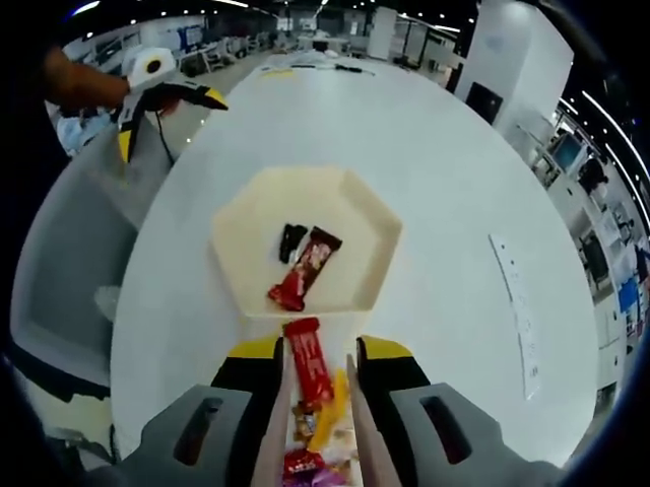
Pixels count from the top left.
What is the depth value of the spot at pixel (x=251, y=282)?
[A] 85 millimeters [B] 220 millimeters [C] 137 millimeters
B
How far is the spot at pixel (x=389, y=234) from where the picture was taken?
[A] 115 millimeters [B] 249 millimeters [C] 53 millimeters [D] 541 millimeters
B
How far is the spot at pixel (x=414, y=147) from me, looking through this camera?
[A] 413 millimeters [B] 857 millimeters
A
